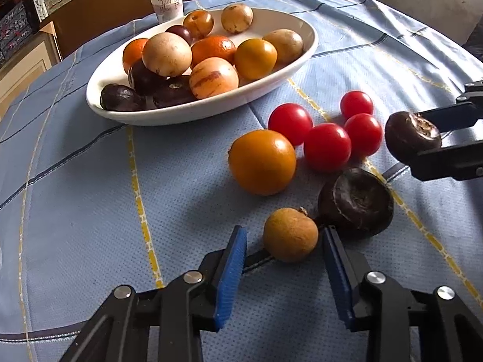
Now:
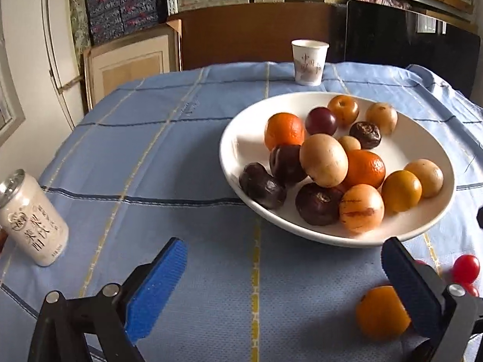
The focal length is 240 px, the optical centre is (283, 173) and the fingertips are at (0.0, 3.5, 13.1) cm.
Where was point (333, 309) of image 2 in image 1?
[214, 182]
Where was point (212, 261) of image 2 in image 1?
[100, 189]
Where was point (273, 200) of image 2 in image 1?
[129, 103]
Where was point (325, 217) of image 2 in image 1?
[180, 100]
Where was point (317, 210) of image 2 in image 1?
[170, 97]
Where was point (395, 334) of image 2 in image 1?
[281, 177]
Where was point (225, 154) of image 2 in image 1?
[90, 93]
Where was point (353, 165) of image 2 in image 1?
[198, 51]
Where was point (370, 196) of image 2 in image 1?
[214, 62]
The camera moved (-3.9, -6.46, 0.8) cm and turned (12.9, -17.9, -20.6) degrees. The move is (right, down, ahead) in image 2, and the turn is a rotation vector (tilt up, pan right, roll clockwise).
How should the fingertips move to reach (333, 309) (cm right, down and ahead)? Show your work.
In image 1: (214, 182)
Lens distortion: too large to triangulate
Estimated depth: about 14.9 cm
Right of the camera: about 3.6 cm
Down from the camera: about 9.7 cm
Offset = (right, down, depth) - fingertips = (3.6, 9.7, 14.9) - (0.0, 3.5, 13.1) = (3.6, 6.2, 1.8) cm
Would closing now pinch that exact spot? no
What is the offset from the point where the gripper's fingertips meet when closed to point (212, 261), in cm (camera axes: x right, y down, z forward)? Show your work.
In image 1: (100, 189)
Lens distortion: too large to triangulate
Estimated depth: about 17.7 cm
Right of the camera: about -5.7 cm
Down from the camera: about 7.0 cm
Offset = (right, down, depth) - fingertips = (-5.7, 7.0, 17.7) - (0.0, 3.5, 13.1) = (-5.7, 3.5, 4.6) cm
Would closing now pinch that exact spot? no
